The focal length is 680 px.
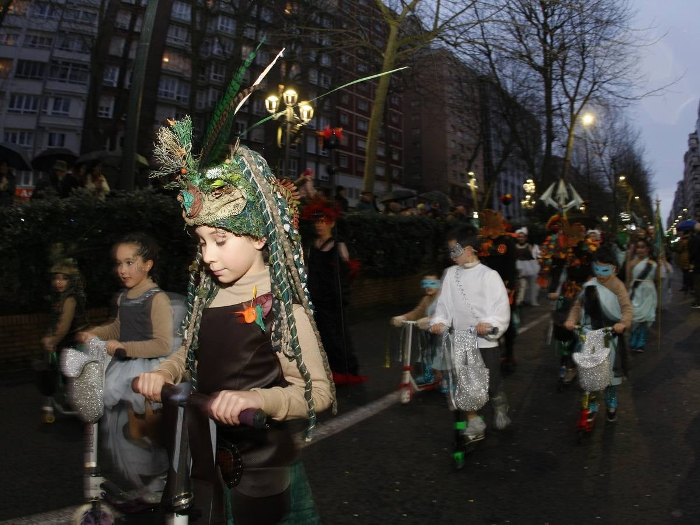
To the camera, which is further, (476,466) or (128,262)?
(476,466)

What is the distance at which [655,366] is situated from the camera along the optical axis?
30.3 feet

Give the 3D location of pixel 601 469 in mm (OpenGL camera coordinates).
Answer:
(1888, -1555, -5053)

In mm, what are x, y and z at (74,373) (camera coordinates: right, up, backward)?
(-1178, -475, -2902)

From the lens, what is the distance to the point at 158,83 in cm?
1589

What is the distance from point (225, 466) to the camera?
226 centimetres

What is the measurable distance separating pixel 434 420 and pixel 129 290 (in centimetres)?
329

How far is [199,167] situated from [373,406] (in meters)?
5.00

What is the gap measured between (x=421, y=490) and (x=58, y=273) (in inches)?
143

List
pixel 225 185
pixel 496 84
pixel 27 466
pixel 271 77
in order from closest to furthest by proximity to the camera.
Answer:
pixel 225 185, pixel 27 466, pixel 271 77, pixel 496 84

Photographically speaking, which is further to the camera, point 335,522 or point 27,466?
point 27,466

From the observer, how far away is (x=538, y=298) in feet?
64.2

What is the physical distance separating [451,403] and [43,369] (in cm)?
332

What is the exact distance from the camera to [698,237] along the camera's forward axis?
52.0 feet

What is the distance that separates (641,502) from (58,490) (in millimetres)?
3810

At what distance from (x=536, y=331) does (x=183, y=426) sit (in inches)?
448

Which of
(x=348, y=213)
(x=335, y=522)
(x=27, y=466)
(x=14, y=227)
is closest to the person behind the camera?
(x=335, y=522)

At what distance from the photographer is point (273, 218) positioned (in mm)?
2485

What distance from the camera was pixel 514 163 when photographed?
47735mm

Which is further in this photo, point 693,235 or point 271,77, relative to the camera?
point 271,77

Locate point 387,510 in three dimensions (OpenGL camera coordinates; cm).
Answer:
(23, -156, -426)

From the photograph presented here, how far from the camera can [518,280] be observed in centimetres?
1001

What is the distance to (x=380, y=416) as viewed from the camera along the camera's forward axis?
258 inches
